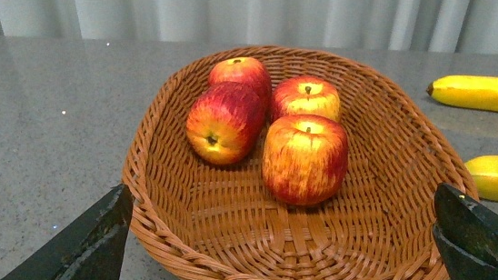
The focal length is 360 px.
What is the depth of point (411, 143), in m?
0.30
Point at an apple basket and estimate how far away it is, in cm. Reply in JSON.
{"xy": [352, 257], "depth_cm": 24.6}
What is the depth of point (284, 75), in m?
0.45
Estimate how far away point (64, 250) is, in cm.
7.2
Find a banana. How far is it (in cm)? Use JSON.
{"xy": [492, 94], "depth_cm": 44.4}
